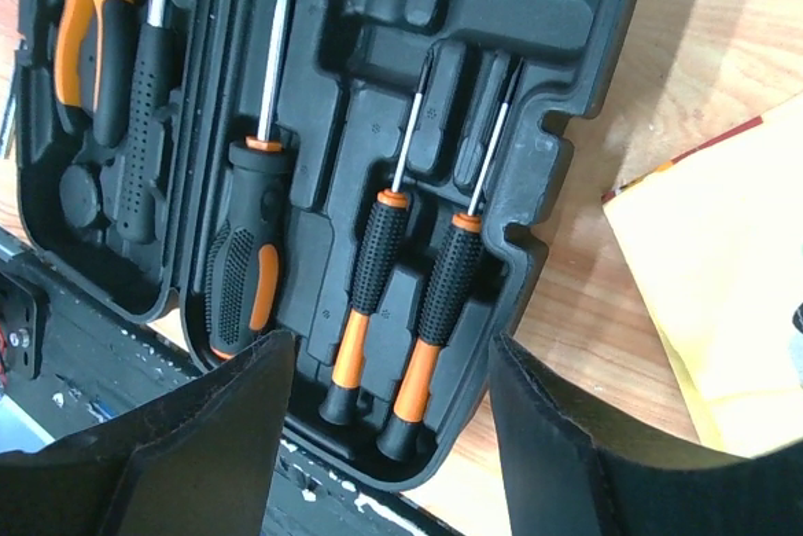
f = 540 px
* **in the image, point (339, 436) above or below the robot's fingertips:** below
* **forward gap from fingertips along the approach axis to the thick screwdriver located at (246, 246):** 5.8 cm
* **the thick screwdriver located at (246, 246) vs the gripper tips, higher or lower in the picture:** higher
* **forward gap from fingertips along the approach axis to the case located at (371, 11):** 9.9 cm
